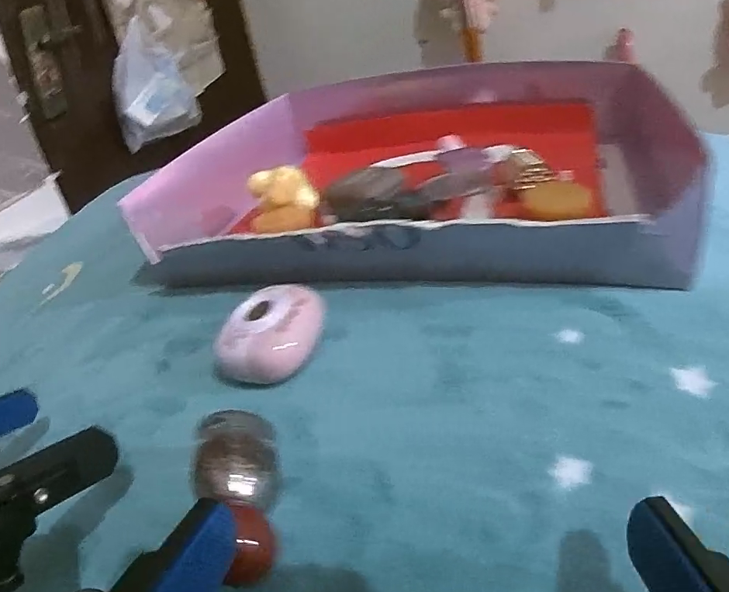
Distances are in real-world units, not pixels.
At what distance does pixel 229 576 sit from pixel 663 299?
0.659 feet

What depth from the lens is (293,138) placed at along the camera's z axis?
1.435 ft

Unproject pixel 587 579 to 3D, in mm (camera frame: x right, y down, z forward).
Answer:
(59, 75, 101)

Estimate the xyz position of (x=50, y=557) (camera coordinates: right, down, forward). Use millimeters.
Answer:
(-143, 104, 150)

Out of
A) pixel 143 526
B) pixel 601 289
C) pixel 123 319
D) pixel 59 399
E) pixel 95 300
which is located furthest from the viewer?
pixel 95 300

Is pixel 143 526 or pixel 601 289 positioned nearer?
pixel 143 526

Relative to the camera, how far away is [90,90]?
847 millimetres

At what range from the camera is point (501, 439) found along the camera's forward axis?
0.484ft

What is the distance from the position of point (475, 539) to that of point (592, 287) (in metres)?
0.129

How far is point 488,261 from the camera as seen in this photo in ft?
0.673

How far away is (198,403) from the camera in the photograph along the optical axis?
0.667 ft

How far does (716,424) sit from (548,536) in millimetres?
73

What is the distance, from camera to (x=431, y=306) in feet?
0.705

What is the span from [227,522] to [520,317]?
143 mm

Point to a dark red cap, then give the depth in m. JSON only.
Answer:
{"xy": [253, 548], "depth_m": 0.118}

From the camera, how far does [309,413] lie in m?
0.180

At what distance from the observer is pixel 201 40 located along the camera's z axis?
1.096 m

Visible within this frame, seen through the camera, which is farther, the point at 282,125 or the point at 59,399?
the point at 282,125
